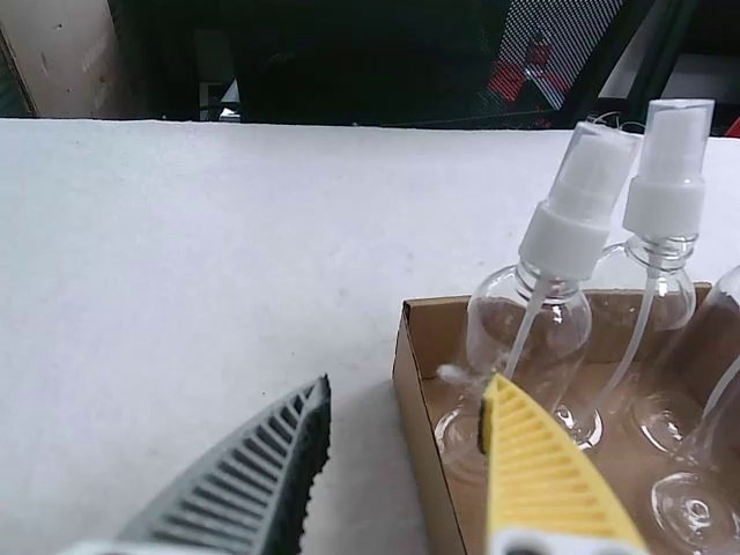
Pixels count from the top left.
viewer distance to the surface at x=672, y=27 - 176.0cm.
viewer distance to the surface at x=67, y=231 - 33.4cm.
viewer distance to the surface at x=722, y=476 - 23.1cm.
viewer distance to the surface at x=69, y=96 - 100.3cm.
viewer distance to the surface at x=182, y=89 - 148.2cm.
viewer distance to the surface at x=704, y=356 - 25.1cm.
